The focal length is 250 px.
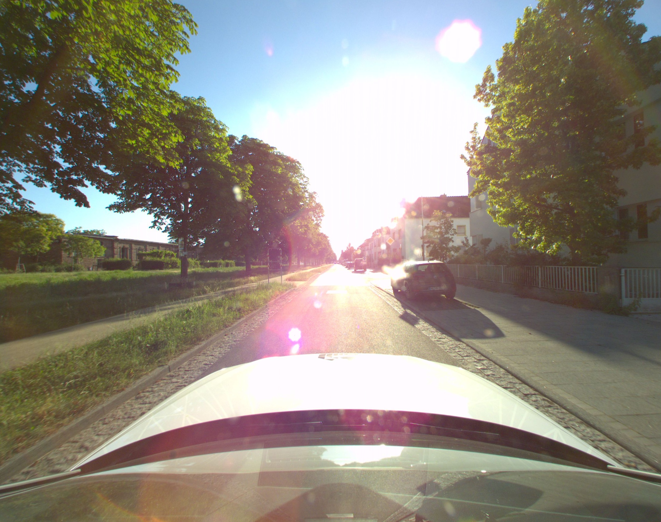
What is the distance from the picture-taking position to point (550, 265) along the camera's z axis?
28.9 ft

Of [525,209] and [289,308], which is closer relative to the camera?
[289,308]

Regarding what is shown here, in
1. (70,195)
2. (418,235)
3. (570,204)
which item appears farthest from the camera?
(418,235)

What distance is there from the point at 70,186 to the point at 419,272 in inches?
433

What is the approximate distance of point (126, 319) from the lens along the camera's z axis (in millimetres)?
5785

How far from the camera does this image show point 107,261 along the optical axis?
45.1 m

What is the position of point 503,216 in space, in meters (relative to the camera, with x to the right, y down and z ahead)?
(5.83, -1.49, 8.56)

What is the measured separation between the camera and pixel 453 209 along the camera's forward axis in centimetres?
3763

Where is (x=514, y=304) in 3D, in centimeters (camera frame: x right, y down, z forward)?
(550, 136, 759)

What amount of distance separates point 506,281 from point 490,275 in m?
1.05

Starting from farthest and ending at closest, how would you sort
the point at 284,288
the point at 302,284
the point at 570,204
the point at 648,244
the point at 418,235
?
the point at 418,235 → the point at 302,284 → the point at 284,288 → the point at 648,244 → the point at 570,204

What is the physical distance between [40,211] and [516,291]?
1732cm

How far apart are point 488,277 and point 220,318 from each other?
11.3 m

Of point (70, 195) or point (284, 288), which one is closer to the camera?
point (70, 195)

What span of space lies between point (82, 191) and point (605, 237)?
16430 mm

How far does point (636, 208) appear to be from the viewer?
893cm

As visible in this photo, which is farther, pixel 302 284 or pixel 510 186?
pixel 302 284

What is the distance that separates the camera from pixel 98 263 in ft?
158

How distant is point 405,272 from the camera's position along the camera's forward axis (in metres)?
10.1

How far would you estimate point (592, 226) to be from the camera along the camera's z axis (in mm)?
7538

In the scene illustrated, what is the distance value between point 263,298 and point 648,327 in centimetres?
969

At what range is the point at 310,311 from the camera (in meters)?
7.30

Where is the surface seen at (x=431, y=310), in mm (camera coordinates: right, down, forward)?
(2830, 1479, 7235)
